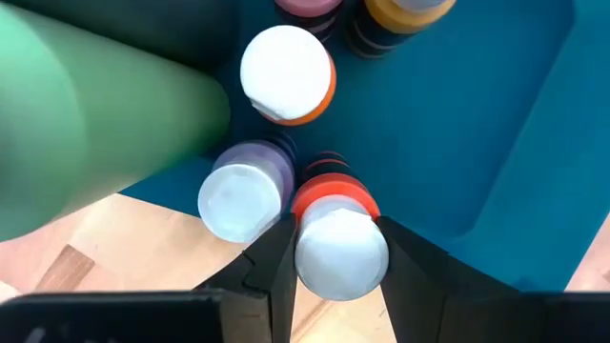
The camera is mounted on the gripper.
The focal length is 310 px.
**Question:** How much is the width of the white cap @ (284, 76)?
**Answer:** The white cap @ (284, 76): about 2.7 centimeters.

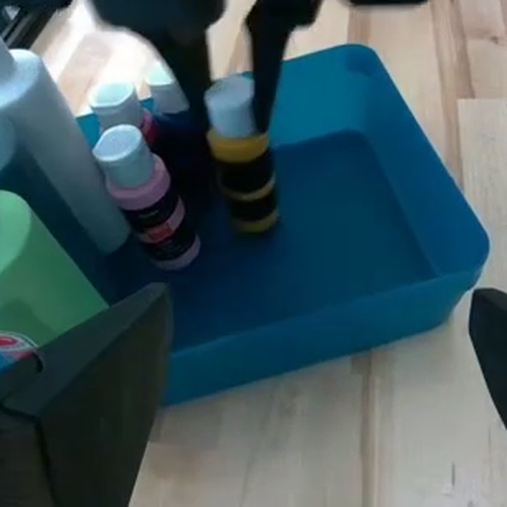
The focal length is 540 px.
**Question:** How much is the width of the yellow bottle @ (241, 152)?
**Answer:** The yellow bottle @ (241, 152): about 2.9 centimeters.

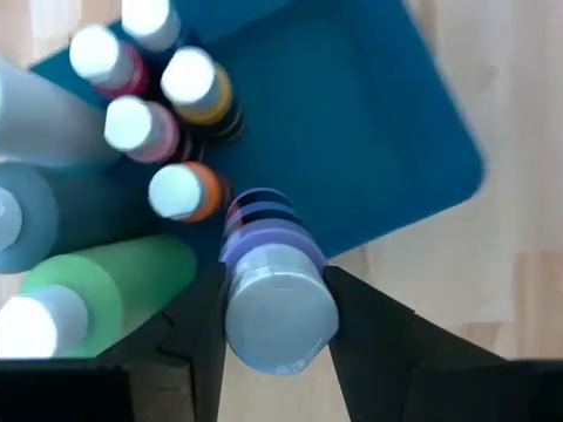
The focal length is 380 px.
**Question:** How much is the width of the ribbed white cap @ (175, 186)?
**Answer:** The ribbed white cap @ (175, 186): about 2.7 centimeters.

